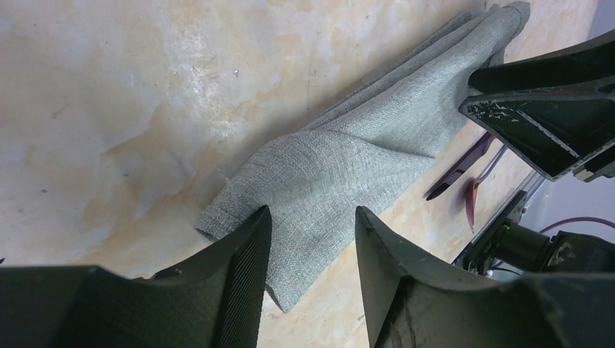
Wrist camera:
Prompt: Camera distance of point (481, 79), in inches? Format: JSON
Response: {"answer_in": 9.4}

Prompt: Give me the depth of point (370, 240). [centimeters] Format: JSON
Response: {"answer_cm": 11.0}

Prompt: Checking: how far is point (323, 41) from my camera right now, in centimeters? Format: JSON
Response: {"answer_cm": 15.2}

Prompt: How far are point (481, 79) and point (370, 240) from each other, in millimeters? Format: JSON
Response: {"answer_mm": 195}

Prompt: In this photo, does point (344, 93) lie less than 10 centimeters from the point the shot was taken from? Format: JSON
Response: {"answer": false}

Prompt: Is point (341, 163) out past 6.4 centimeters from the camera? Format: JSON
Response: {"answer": true}

